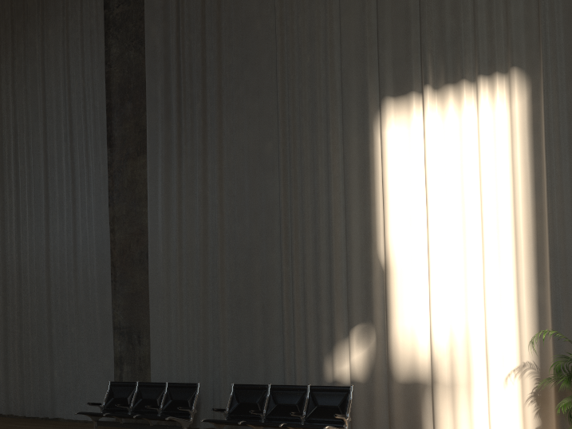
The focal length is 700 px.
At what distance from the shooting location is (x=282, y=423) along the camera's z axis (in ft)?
26.1

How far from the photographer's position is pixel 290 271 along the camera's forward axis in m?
9.83

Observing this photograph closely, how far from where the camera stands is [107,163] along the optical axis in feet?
39.7

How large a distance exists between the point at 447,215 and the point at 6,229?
28.8ft

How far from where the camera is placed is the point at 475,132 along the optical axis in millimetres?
8706

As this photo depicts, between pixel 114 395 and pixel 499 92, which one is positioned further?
pixel 114 395

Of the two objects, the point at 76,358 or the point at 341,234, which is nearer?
the point at 341,234

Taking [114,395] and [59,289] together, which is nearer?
[114,395]

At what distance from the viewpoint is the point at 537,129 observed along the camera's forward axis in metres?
8.29

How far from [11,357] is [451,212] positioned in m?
8.83

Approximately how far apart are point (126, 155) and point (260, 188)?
3009 mm

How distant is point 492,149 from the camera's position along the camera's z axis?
8.51 m

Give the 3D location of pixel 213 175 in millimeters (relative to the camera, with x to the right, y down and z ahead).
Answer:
(-1101, -571, 10788)

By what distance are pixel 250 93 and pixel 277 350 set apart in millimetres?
3728

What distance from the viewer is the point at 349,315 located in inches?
360

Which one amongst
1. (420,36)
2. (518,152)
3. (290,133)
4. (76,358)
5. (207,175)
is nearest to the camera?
(518,152)

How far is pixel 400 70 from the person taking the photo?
9.29 metres

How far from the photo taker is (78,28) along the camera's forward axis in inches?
505

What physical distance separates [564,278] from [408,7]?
389cm

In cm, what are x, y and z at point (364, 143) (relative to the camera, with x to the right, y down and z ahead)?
(101, -89, 943)

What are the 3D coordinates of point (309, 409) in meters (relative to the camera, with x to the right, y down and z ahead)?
(0.30, 2.38, 8.39)

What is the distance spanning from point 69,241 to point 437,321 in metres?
6.92

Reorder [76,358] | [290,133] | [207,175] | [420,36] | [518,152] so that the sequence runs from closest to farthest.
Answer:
[518,152] → [420,36] → [290,133] → [207,175] → [76,358]
